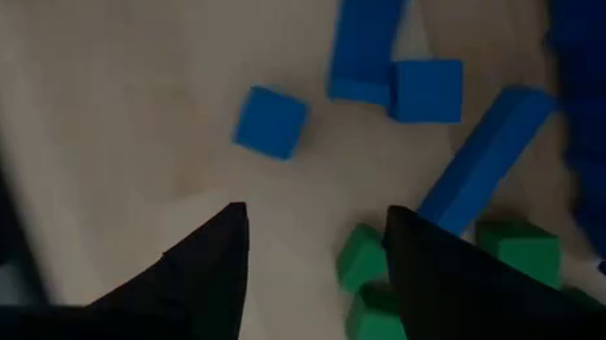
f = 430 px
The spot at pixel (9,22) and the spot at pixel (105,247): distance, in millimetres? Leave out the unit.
136
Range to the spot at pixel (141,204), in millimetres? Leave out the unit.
238
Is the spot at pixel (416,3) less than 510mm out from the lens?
yes
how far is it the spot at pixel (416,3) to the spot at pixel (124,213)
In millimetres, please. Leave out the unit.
196
